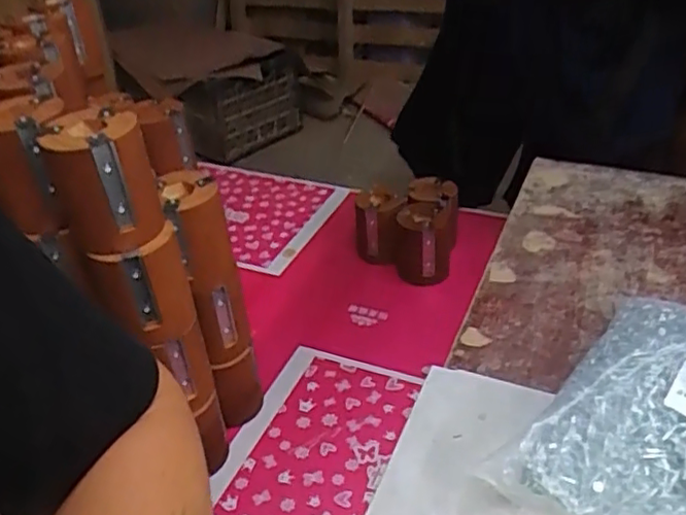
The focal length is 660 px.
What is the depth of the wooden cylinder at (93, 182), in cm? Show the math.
Endpoints: (80, 113), (124, 253)
Actual size ≈ 12.6 cm
Size in pixels = √((124 − 80)² + (253 − 113)²) = 147 px
Distance from the camera = focal length × actual size / size in pixels = 660 × 12.6 / 147 = 56.6 cm
